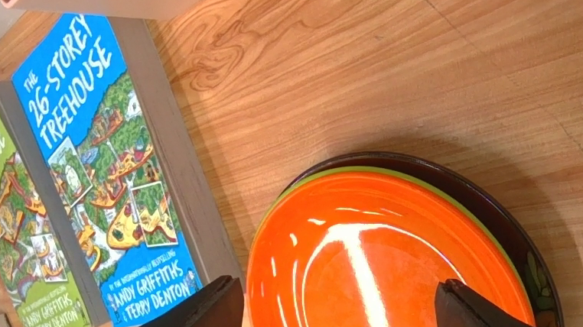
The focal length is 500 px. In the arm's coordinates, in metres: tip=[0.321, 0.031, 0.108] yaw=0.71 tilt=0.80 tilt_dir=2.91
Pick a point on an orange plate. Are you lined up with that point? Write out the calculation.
Orange plate: at (365, 237)
Spot straight below the gripper: (417, 236)
Gap right in the picture ≈ -0.027 m
Gap up in the picture ≈ -0.005 m
Picture right, in the arm's axes = (cos(yaw), sin(yaw)) = (cos(0.71), sin(0.71)) = (0.758, 0.652)
Picture up, in the arm's axes = (-sin(yaw), cos(yaw)) = (-0.652, 0.758)
Move = gap right × picture right + gap up × picture up = -0.027 × (0.758, 0.652) + (-0.005) × (-0.652, 0.758) = (-0.017, -0.021) m
Goal = tip + move = (0.321, 0.031) + (-0.017, -0.021) = (0.304, 0.010) m
Length of the move = √((-0.017)² + (-0.021)²) = 0.027 m
Lined up (within 0.02 m)? 0.027 ≥ 0.02, so no
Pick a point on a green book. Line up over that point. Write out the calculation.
Green book: at (4, 203)
Spot straight below the gripper: (417, 236)
Gap right in the picture ≈ -0.361 m
Gap up in the picture ≈ -0.026 m (measured in the arm's xy plane; from this camera angle, the point appears above the landing spot)
Picture right, in the arm's axes = (cos(yaw), sin(yaw)) = (cos(0.71), sin(0.71)) = (0.758, 0.652)
Picture up, in the arm's axes = (-sin(yaw), cos(yaw)) = (-0.652, 0.758)
Move = gap right × picture right + gap up × picture up = -0.361 × (0.758, 0.652) + (-0.026) × (-0.652, 0.758) = (-0.257, -0.255) m
Goal = tip + move = (0.321, 0.031) + (-0.257, -0.255) = (0.064, -0.224) m
Length of the move = √((-0.257)² + (-0.255)²) = 0.362 m
Lined up to begin with (within 0.02 m)? 0.362 ≥ 0.02, so no
